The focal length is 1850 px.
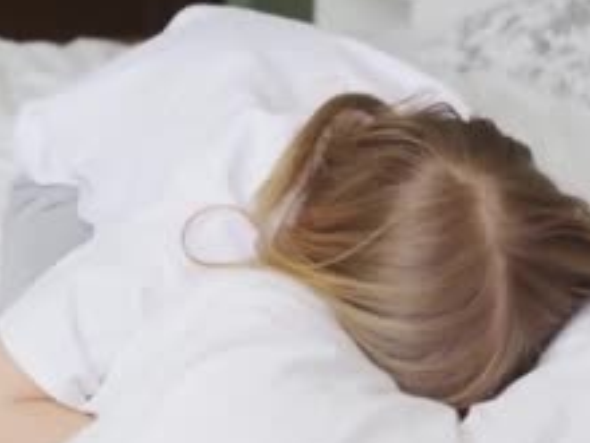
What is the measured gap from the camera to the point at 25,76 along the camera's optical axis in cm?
221

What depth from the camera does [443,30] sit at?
2564mm

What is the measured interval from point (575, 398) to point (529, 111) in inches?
42.9

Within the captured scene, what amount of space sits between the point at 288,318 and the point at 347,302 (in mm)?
44

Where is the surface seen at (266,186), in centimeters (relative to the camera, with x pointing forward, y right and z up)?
(116, -2, 2)

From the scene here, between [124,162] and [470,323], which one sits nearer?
[470,323]

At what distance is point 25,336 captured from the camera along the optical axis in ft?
3.85

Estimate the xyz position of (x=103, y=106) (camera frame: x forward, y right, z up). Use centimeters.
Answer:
(159, -16, 10)

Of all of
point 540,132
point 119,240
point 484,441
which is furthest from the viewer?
point 540,132

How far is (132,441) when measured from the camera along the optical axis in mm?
1008

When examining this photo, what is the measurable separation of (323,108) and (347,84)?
1.00 ft

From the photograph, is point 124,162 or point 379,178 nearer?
point 379,178

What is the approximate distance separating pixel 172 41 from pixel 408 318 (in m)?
0.62

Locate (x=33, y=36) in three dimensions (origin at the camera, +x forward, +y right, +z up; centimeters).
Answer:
(440, -62, 44)

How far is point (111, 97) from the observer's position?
62.6 inches

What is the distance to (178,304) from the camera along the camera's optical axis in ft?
3.56

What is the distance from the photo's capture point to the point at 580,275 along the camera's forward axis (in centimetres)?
111

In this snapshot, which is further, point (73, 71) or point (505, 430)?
point (73, 71)

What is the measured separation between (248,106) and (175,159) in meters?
0.07

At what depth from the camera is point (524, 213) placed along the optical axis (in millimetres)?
1064

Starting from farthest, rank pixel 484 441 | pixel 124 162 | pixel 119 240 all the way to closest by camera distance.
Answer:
pixel 124 162
pixel 119 240
pixel 484 441

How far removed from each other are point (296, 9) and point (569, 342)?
3.17 meters

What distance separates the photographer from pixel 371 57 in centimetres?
155
